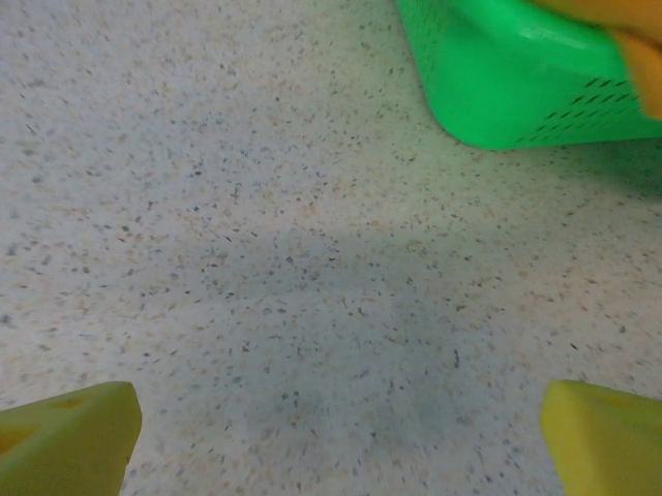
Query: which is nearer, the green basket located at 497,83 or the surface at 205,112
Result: the green basket located at 497,83
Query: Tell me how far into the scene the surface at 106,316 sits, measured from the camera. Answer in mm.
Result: 169 millimetres
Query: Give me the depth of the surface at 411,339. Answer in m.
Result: 0.18 metres
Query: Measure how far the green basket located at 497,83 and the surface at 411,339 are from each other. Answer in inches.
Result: 5 inches
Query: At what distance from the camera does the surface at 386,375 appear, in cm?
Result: 17 centimetres
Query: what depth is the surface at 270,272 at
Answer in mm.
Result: 185 millimetres
